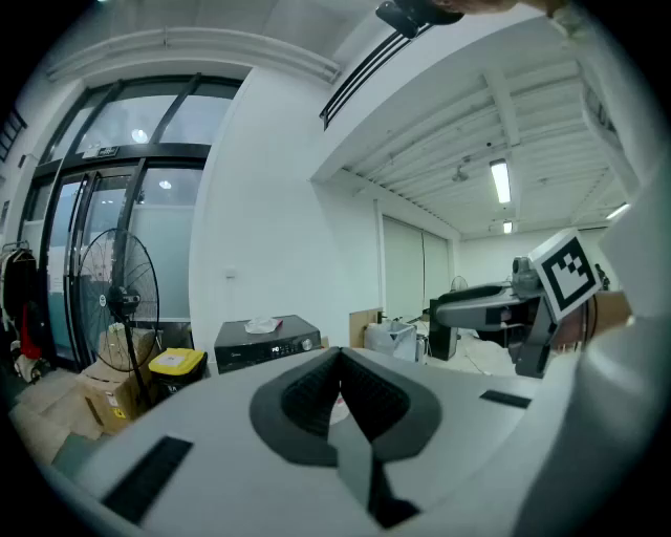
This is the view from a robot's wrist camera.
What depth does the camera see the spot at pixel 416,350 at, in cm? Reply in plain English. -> The distance between the lens and the spot at pixel 416,350 is 186.8cm.
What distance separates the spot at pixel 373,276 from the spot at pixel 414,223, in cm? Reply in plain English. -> The real-world distance between the spot at pixel 373,276 and the spot at pixel 414,223 is approximately 185.1cm.
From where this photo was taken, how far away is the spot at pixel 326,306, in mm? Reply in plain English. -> The spot at pixel 326,306 has a depth from the camera of 1808mm.
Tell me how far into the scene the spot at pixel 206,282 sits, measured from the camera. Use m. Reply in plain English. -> The spot at pixel 206,282 has a depth from the camera of 1.184m.
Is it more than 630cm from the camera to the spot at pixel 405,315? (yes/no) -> No
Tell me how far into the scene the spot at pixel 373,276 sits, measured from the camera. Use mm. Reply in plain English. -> Along the camera's viewing axis, the spot at pixel 373,276 is 2251mm out.
